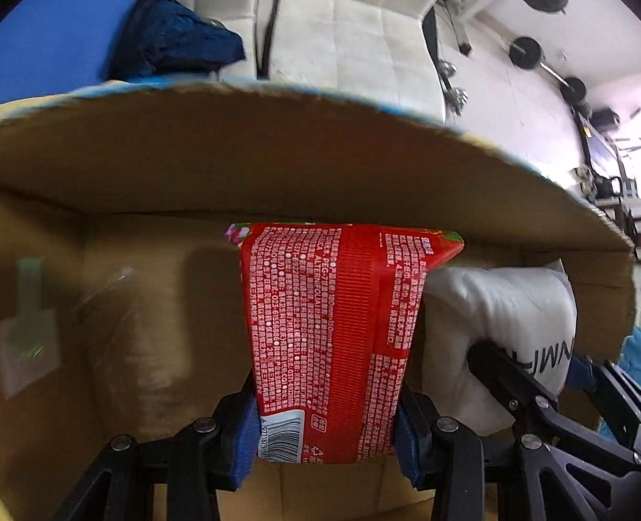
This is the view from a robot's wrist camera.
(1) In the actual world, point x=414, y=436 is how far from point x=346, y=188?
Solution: approximately 3.3 in
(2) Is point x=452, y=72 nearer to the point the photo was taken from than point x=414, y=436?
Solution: no
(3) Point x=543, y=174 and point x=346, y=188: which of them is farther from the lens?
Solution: point x=346, y=188
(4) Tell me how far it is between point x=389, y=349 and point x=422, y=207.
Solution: approximately 2.7 in
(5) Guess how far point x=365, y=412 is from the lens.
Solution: approximately 3.3 in
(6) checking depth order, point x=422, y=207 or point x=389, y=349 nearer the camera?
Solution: point x=389, y=349
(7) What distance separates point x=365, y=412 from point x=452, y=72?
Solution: approximately 55.6 in
